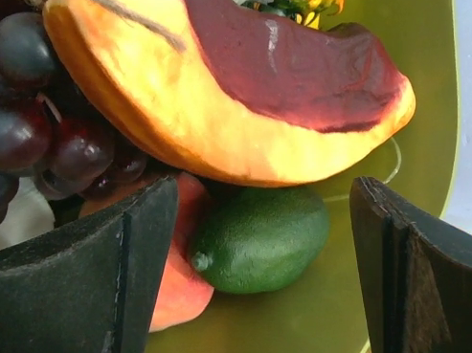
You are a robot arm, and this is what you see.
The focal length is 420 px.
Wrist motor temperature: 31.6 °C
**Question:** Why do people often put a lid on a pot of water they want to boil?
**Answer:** The lid keeps heat in, so the water boils sooner.

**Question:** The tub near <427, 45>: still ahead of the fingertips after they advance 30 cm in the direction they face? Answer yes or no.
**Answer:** no

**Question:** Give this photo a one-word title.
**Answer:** Fruit

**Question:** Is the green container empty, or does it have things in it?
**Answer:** It has several things in it.

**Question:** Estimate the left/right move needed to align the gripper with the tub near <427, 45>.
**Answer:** Taken left-right from the claw, the tub near <427, 45> is located 11.1 cm to the right.

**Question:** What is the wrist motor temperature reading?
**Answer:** 31.6 °C

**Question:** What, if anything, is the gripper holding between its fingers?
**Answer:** It doesn't appear to be holding anything.

